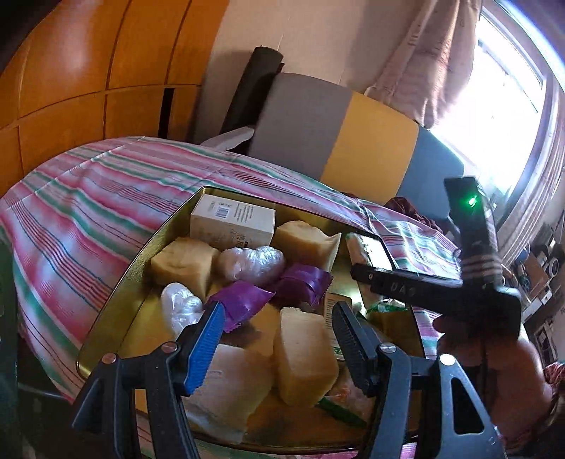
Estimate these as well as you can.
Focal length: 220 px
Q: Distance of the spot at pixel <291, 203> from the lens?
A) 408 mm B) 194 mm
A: A) 408 mm
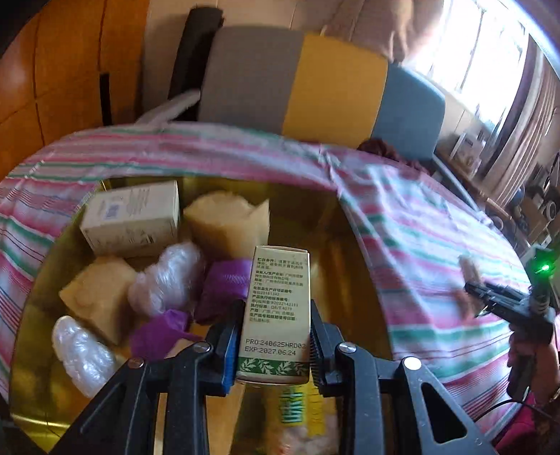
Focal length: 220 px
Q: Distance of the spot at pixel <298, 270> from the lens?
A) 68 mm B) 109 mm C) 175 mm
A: B) 109 mm
